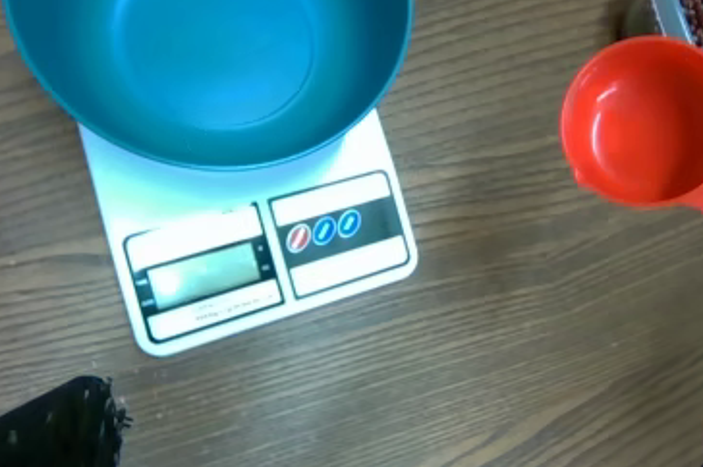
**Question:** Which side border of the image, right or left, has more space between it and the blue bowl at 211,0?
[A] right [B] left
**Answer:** A

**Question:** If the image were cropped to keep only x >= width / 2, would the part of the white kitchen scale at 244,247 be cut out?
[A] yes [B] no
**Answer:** A

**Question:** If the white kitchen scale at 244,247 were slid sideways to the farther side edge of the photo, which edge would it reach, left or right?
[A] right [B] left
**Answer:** A

